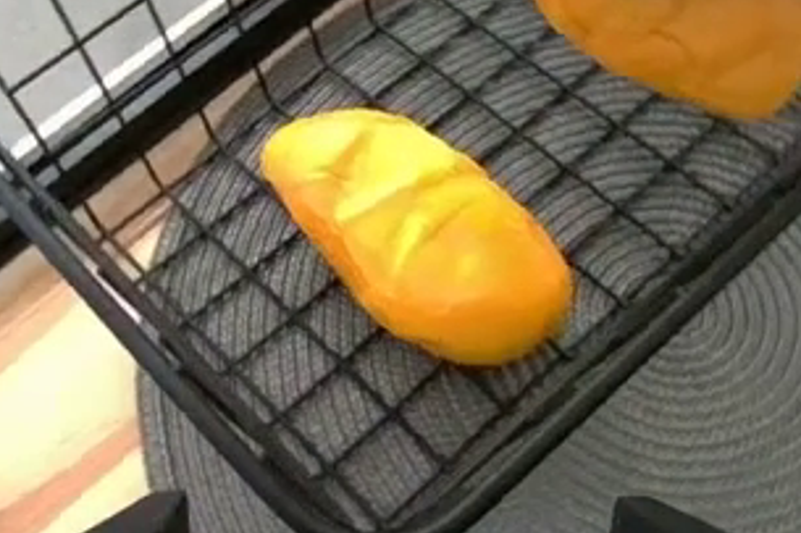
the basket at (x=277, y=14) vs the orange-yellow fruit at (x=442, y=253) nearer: orange-yellow fruit
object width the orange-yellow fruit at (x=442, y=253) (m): 0.055
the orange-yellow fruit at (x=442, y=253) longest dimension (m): 0.105
